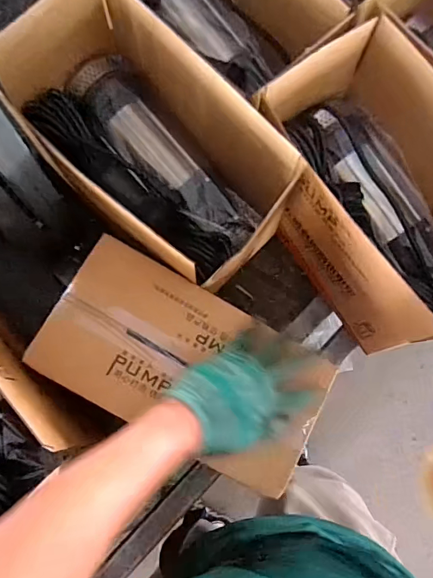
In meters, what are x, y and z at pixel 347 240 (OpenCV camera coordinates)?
(0.150, -0.053, 0.499)

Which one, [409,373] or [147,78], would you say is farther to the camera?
[409,373]

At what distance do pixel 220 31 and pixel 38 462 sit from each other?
0.664 meters

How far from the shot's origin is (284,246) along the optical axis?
2.184ft

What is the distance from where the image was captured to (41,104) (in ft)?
1.895

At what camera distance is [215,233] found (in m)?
0.573

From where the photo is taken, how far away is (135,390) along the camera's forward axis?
491 millimetres

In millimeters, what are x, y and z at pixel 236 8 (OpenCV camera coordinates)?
(30, -408, 686)

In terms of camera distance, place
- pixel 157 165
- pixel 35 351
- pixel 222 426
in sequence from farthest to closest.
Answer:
pixel 157 165 > pixel 35 351 > pixel 222 426

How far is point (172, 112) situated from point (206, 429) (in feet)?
1.506

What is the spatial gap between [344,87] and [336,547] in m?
0.587

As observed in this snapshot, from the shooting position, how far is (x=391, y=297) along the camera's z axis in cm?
48.8

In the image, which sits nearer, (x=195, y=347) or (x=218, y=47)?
(x=195, y=347)

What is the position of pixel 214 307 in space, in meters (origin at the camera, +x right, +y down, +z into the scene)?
(-0.002, 0.024, 0.521)

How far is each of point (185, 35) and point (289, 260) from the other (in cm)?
36.8

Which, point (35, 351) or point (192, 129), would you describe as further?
point (192, 129)

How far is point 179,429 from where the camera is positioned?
418 millimetres

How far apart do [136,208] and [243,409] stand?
0.963 ft

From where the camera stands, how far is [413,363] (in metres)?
1.529

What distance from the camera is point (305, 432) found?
1.591 feet

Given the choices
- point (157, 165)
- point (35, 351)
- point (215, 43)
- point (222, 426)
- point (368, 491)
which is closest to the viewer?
point (222, 426)

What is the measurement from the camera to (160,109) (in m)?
0.662
